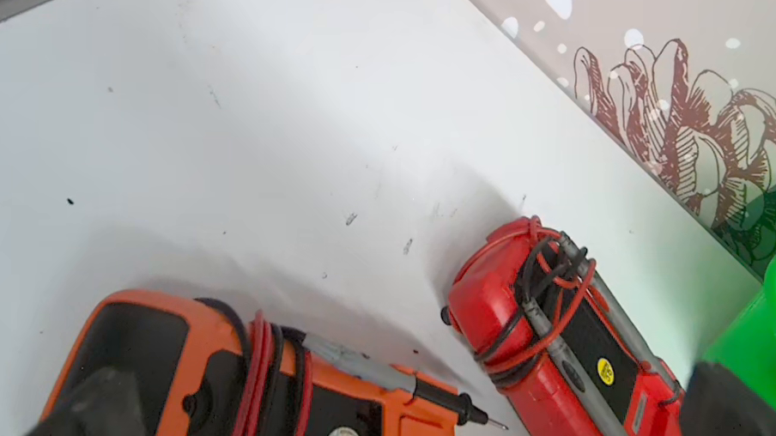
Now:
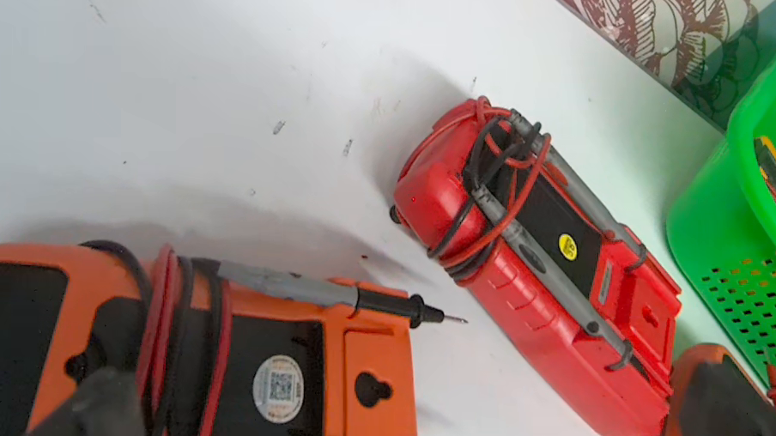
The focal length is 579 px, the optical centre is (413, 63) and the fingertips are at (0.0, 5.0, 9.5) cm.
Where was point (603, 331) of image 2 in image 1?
out of view
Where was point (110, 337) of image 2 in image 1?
[217, 385]
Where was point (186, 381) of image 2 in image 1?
out of view
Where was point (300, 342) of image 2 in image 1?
[363, 419]
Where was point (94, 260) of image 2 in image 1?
[208, 315]
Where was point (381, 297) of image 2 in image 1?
[435, 390]
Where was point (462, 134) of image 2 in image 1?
[515, 249]
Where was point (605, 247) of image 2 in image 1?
[641, 378]
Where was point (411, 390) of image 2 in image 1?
out of view
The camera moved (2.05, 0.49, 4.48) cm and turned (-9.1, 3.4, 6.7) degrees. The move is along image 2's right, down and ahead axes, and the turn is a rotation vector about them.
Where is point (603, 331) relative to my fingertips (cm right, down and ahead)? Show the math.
Same point in image 1: out of view, so can't triangulate
Depth by eye ≈ 27.1 cm
Right of the camera ≈ 8.9 cm
Down from the camera ≈ 11.8 cm
Offset = (right, down, depth) - fingertips = (8.9, 11.8, 27.1) - (0.0, 5.0, 9.5) = (8.9, 6.8, 17.6) cm
Is that point where the fingertips would close? no
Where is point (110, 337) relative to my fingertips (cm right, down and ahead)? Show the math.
Same point in image 1: (217, 385)
Lens distortion: small
With the camera's turn undone = (217, 385) rotated by (9.1, -3.4, -6.7) degrees = (226, 299)
Disparity in x = 226 - 110 = 116 px
Pixels from centre = 226 - 413 = -187 px
Depth = (focal length * move right - pixels from centre * move ahead) / disparity = (579 * 2.05 - (-187) * 4.48) / 116 = (1186.95 - (-837.76)) / 116 = 2024.71 / 116 = 17.5 cm
Right of the camera ≈ -9.2 cm
Down from the camera ≈ 7.8 cm
Offset = (right, down, depth) - fingertips = (-9.2, 7.8, 17.5) - (0.0, 5.0, 9.5) = (-9.2, 2.8, 8.0) cm
Is that point where the fingertips would close? no
